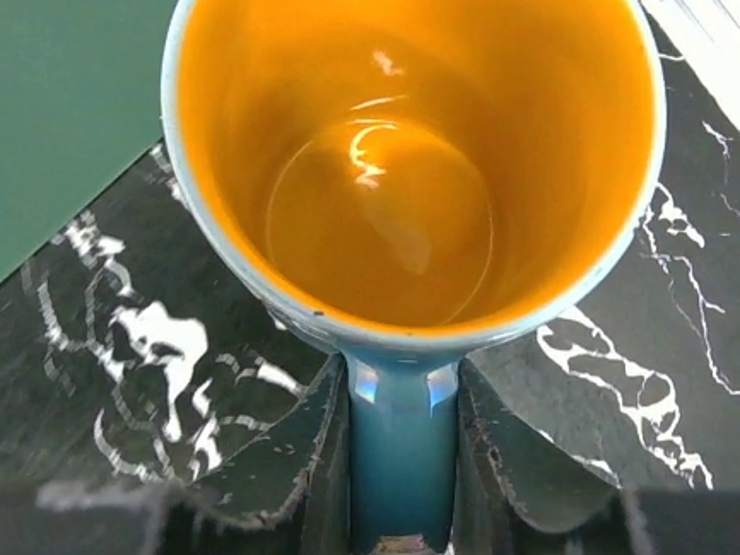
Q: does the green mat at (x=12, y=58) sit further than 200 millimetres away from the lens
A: yes
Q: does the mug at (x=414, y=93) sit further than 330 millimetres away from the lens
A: no
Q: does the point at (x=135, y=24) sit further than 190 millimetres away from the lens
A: yes
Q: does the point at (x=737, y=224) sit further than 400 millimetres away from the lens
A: no
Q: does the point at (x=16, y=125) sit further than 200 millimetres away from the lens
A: yes
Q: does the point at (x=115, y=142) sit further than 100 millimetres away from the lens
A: yes
